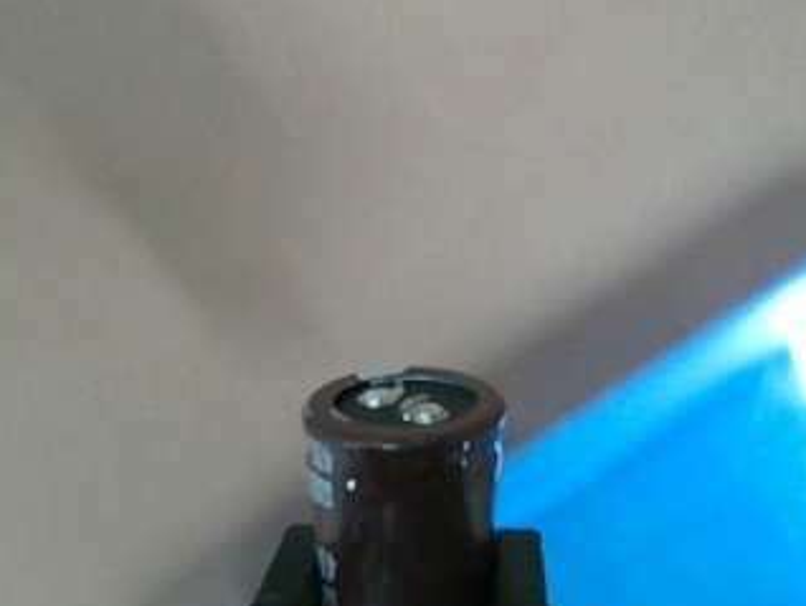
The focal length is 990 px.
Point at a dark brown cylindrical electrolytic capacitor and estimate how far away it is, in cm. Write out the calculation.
Pixel: (404, 442)
Edge pixels: (323, 590), (490, 590)
Size in pixels = 490 − 323 = 167 px
Actual size ≈ 2.4 cm
Distance from the camera = focal length × actual size / size in pixels = 990 × 2.4 / 167 = 14.2 cm
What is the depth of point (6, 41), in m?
0.243
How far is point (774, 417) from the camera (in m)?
0.265
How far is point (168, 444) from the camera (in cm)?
27.0
